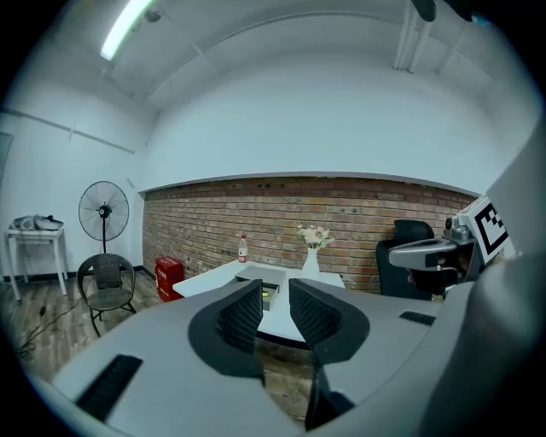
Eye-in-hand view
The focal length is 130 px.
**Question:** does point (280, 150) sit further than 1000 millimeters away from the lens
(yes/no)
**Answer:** no

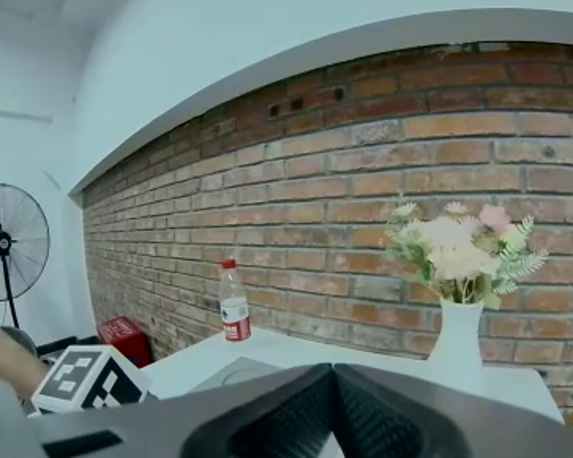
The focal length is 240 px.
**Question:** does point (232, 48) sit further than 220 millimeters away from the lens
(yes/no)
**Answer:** yes

